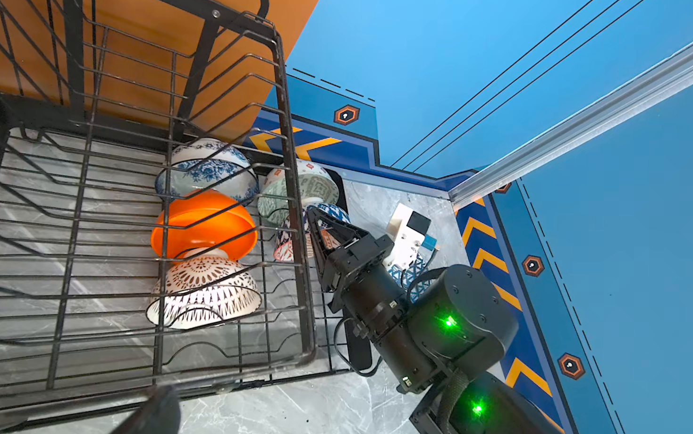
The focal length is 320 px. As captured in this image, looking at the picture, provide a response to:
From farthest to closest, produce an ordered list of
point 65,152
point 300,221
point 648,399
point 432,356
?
1. point 648,399
2. point 65,152
3. point 432,356
4. point 300,221

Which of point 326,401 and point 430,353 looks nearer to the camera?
point 430,353

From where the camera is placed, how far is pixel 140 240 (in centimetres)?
38.0

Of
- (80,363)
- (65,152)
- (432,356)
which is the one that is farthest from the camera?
(65,152)

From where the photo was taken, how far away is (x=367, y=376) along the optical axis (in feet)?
1.59

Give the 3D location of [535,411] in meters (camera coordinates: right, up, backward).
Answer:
(0.049, -0.047, -0.084)

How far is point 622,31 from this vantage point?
1.609 feet

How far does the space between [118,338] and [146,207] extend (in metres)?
0.15

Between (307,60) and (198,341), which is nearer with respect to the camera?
(198,341)

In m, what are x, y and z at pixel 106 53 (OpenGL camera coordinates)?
(-0.277, 0.177, -0.359)

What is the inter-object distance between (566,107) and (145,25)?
710 millimetres

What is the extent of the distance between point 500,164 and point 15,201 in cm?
85.5

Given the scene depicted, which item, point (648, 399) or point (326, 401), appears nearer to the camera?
point (326, 401)

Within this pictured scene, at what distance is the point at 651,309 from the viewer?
576mm

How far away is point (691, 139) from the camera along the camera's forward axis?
56.0 cm

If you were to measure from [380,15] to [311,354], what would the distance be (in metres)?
0.37

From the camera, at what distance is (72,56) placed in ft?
0.90

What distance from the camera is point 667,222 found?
57.3cm

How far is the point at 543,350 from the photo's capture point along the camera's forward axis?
696mm

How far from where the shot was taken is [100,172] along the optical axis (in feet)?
1.26

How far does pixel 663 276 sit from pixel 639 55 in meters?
0.35

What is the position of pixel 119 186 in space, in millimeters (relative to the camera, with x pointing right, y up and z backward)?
(-286, 35, -389)

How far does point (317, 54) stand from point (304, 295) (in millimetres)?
329
